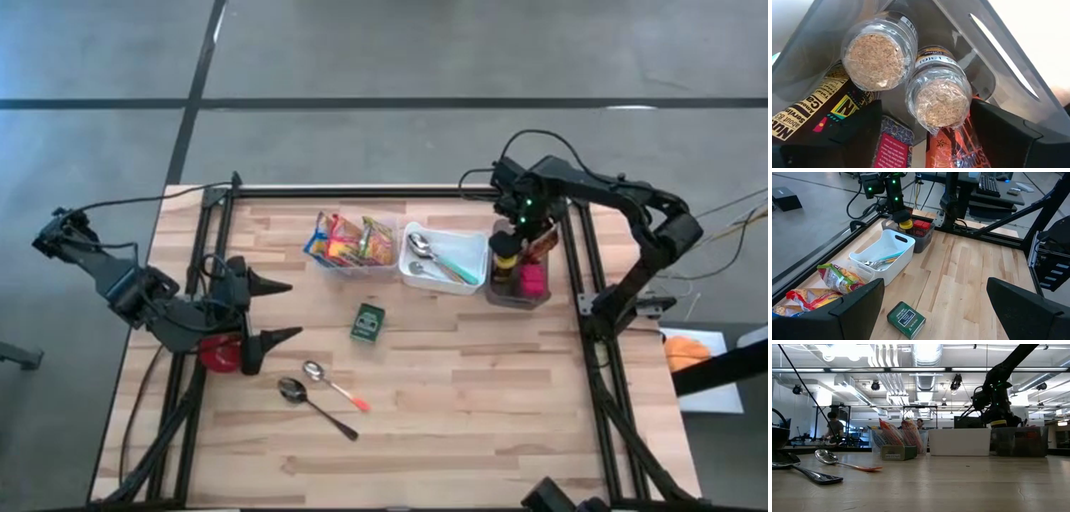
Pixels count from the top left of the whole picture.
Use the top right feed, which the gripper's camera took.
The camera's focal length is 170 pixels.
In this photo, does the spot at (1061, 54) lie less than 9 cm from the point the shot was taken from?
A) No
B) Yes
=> A)
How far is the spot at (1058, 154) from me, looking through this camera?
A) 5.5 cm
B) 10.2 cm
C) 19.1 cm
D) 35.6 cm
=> A)
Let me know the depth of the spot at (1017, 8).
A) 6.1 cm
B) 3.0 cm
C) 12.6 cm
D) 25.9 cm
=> C)
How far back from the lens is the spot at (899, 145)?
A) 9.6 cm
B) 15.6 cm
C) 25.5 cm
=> B)
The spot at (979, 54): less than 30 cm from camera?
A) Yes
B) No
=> A)
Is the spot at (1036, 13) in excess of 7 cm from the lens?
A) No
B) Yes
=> B)
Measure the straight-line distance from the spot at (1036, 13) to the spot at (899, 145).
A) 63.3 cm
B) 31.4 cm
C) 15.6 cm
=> C)
